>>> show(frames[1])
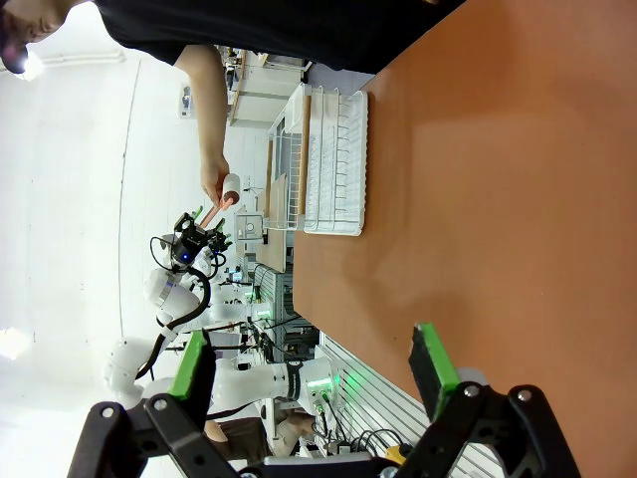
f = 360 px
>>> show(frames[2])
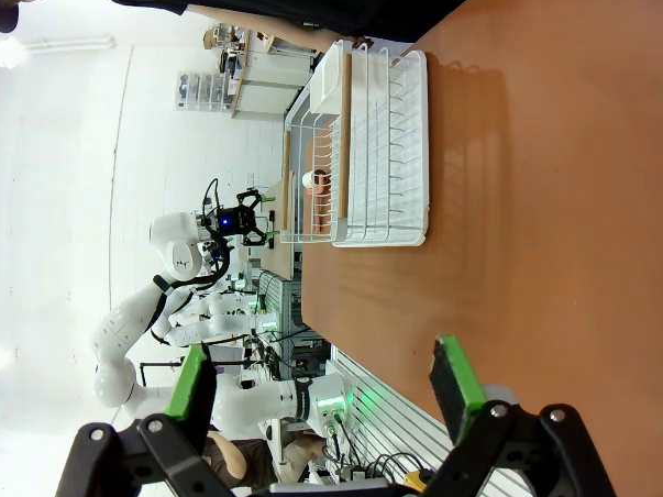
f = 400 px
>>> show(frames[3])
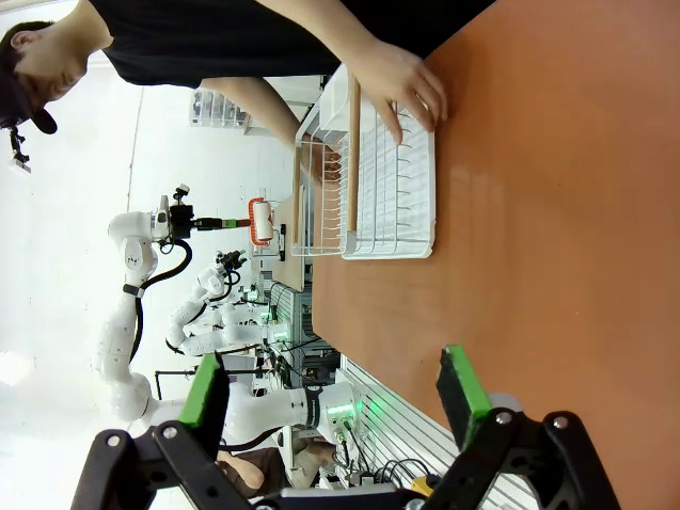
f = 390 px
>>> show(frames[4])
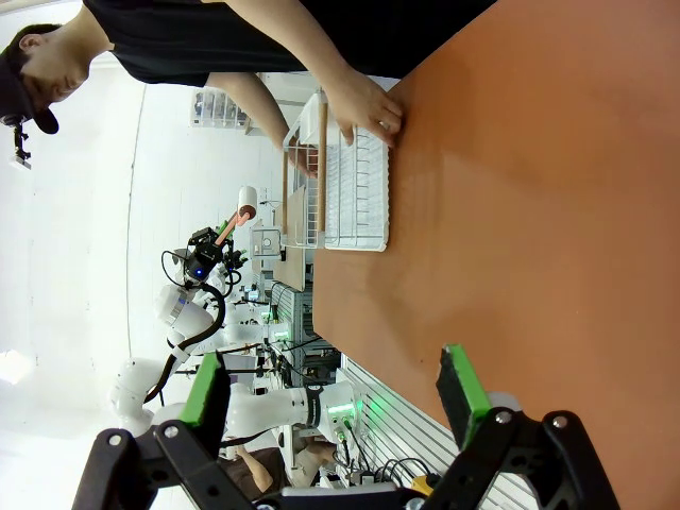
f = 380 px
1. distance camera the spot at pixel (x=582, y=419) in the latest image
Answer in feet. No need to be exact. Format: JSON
{"value_ft": 1}
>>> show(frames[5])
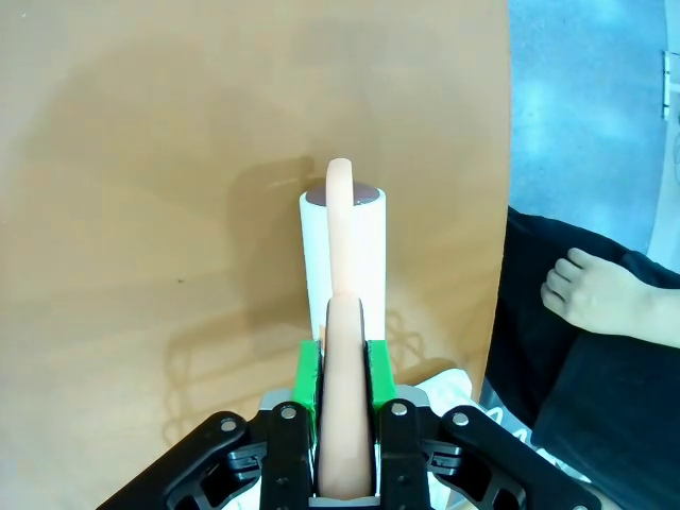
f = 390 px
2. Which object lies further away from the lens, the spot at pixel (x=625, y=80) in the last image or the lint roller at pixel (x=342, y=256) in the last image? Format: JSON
{"value": "spot at pixel (x=625, y=80) in the last image"}
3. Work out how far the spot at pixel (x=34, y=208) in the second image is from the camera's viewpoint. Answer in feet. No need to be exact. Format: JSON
{"value_ft": 9}
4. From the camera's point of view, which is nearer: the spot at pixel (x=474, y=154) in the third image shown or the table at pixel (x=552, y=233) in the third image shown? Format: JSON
{"value": "table at pixel (x=552, y=233) in the third image shown"}
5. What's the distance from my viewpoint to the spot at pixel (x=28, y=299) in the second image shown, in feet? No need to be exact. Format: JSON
{"value_ft": 9}
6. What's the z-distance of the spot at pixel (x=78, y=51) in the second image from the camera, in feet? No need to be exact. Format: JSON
{"value_ft": 9}
